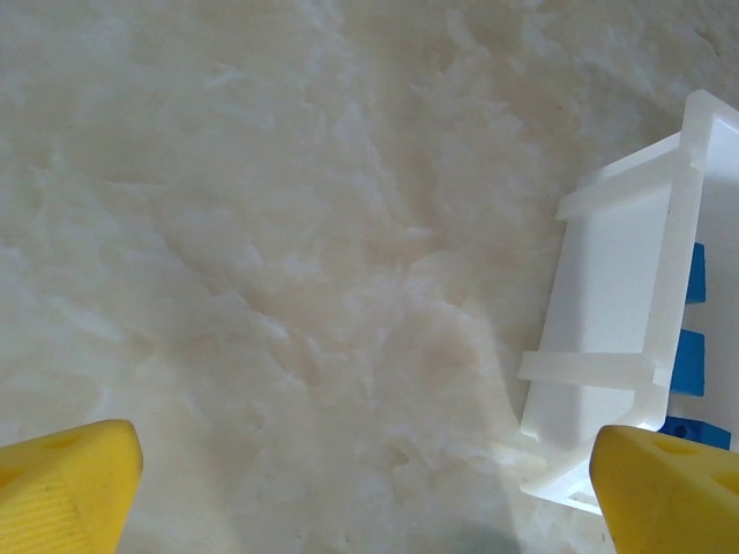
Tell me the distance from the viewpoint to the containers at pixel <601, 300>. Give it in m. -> 0.203 m
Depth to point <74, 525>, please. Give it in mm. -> 75 mm
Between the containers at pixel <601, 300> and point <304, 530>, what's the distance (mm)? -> 164 mm
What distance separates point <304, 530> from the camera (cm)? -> 19.1 cm
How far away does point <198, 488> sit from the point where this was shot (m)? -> 0.182 m
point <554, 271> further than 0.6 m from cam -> no
